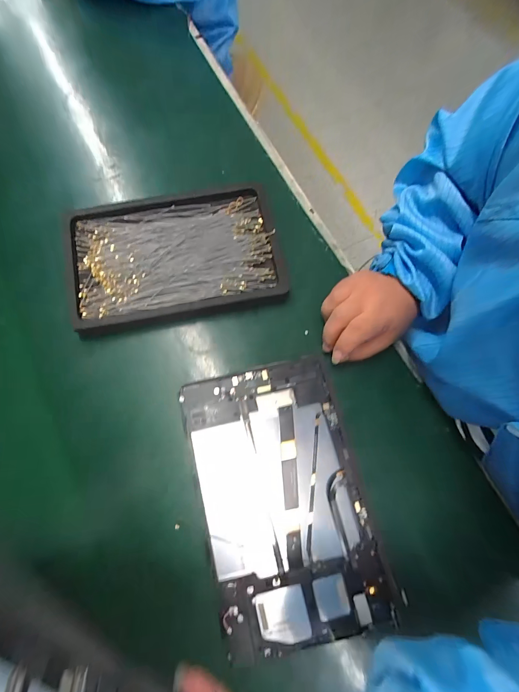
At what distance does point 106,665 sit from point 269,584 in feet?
0.451

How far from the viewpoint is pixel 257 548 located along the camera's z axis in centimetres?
23.9

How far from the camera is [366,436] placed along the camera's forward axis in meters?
0.305

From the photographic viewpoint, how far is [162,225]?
1.125ft

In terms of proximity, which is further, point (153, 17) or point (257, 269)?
point (153, 17)

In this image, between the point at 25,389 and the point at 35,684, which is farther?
the point at 25,389

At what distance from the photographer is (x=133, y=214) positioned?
346mm

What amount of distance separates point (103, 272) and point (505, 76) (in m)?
0.386

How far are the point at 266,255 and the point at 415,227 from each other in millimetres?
148

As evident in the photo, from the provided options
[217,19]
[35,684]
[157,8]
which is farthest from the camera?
[217,19]

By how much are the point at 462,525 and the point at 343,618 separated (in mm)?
155

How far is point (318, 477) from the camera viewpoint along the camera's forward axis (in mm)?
264

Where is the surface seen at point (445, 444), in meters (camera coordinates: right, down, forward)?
(0.197, 0.110, 0.316)

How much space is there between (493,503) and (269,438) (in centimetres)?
24.0

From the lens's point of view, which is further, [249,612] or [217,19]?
[217,19]

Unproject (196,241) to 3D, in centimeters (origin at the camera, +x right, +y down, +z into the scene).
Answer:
(-7.9, -11.8, 33.5)

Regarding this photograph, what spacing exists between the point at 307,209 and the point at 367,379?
0.232 m

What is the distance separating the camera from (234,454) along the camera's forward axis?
0.263 metres

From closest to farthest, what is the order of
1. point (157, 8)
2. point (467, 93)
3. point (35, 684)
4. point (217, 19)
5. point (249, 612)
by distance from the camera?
point (35, 684) < point (249, 612) < point (157, 8) < point (217, 19) < point (467, 93)

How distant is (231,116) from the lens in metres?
0.458

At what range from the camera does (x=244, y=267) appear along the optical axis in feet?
1.105

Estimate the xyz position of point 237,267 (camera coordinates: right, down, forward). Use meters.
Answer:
(-0.030, -0.086, 0.335)

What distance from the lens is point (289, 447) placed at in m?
0.268
